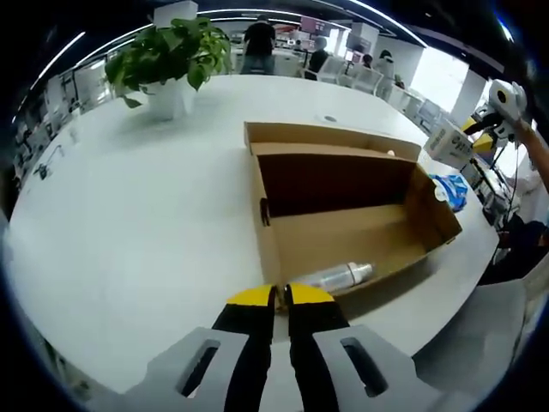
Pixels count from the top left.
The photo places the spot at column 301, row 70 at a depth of 224.9cm.
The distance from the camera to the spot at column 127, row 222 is 20.3cm.
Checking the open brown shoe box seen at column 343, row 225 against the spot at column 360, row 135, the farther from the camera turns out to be the spot at column 360, row 135.
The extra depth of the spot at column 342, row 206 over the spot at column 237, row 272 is 8.6cm.
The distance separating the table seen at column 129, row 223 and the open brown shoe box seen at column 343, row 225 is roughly 32.9cm.
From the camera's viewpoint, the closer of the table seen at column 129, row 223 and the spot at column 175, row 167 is the table seen at column 129, row 223.
